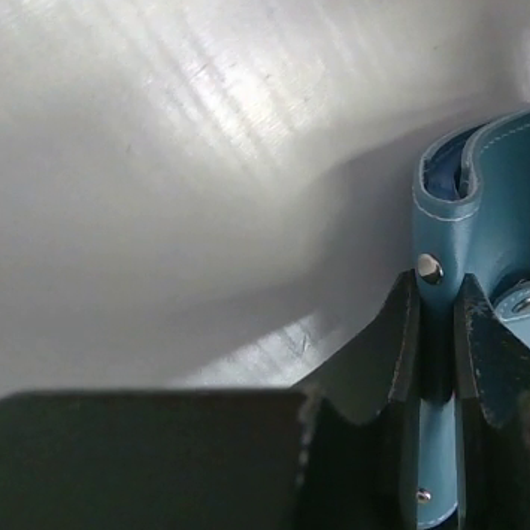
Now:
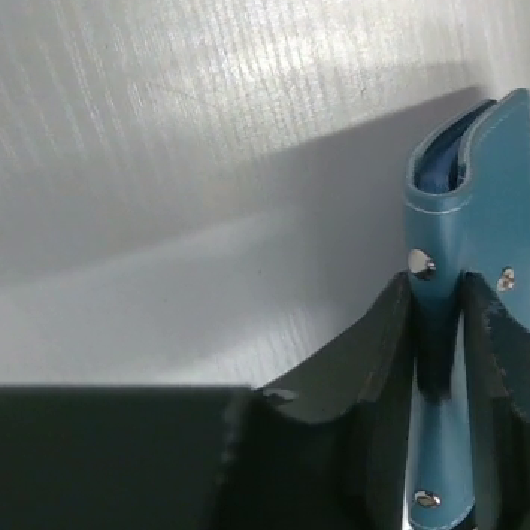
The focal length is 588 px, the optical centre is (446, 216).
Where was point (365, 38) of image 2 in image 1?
[131, 77]
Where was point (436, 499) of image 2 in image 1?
moved
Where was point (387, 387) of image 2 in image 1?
on the gripper
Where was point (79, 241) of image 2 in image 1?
out of view
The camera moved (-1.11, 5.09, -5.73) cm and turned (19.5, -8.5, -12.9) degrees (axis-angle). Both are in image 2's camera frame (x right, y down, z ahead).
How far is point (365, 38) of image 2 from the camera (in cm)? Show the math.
In image 1: (131, 77)
Lens distortion: small
With the camera's turn undone = (131, 77) rotated by (-19.5, 8.5, 12.9) degrees = (258, 230)
Parallax in y = 230 − 38 = 192 px
Pixels from centre = 230 − 216 = 14 px
Depth = (focal length × move down − pixels from centre × move ahead) / parallax = (588 × 5.09 − 14 × (-5.73)) / 192 = (2992.92 − (-80.22)) / 192 = 3073.14 / 192 = 16.0 cm
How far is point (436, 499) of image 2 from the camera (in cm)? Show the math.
In image 1: it moved, so can't triangulate
Depth by eye ≈ 15.1 cm
